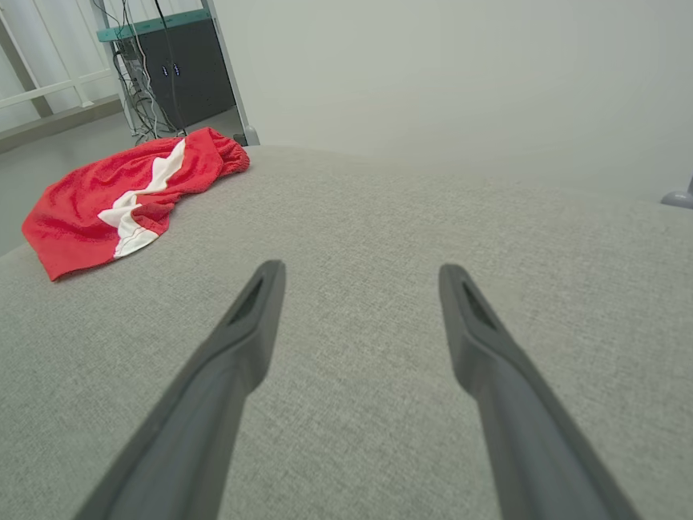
From this vantage point, how far off is the spot at pixel (x=15, y=199) in centimetres? Leave out the unit.
231.6
Which one is more distant from the lens: the spot at pixel (x=594, y=31) or the spot at pixel (x=126, y=371)?
spot at pixel (x=594, y=31)
i need the depth for the spot at pixel (x=249, y=235)
(Unit: centimetres) Leave out the unit.
33.4
Relative to the camera, is the spot at pixel (x=301, y=26) nearer than the spot at pixel (x=31, y=517)?
No
I want to know how far the spot at pixel (x=650, y=491) is from the camera. (Unit: centimetres) Leave out the unit.
13.4
